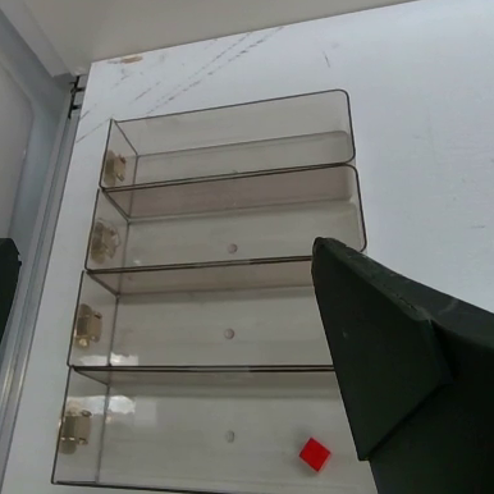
If this photo were rotated 180 degrees, would the organizer at (160, 430) end up right of centre?
yes

During a left-to-right gripper sweep in the camera's view, is the small red lego brick at (314, 452) reached after or before the gripper's present spot?
after

